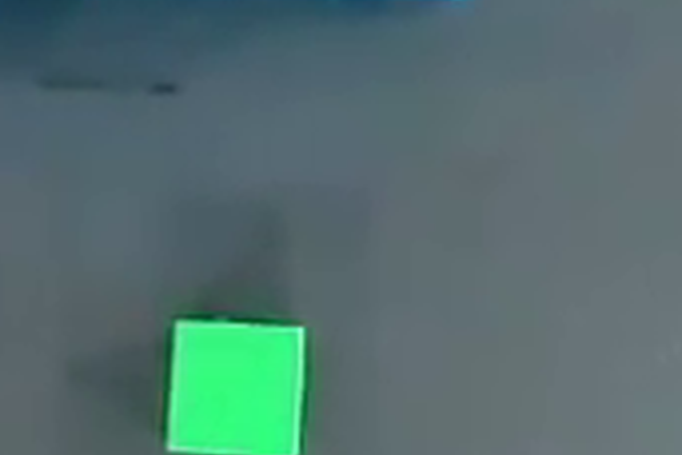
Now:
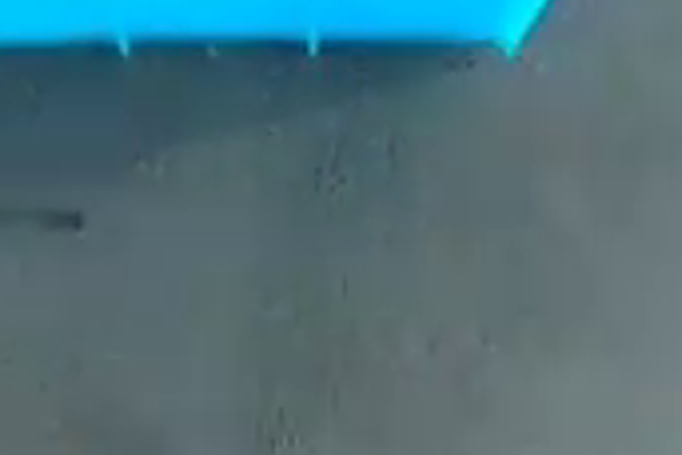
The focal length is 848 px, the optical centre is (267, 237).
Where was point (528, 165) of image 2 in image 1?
[461, 74]
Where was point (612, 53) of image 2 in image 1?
[524, 6]
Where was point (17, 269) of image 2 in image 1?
[132, 121]
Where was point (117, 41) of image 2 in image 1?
out of view
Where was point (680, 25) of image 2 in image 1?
out of view
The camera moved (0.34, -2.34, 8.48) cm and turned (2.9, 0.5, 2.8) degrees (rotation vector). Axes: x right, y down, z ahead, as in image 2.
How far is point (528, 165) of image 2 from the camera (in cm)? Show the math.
Match in image 1: (461, 74)
Lens distortion: too large to triangulate
Depth ~ 14.6 cm
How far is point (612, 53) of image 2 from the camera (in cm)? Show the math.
Match in image 1: (524, 6)
Lens distortion: too large to triangulate
Depth ~ 15.1 cm
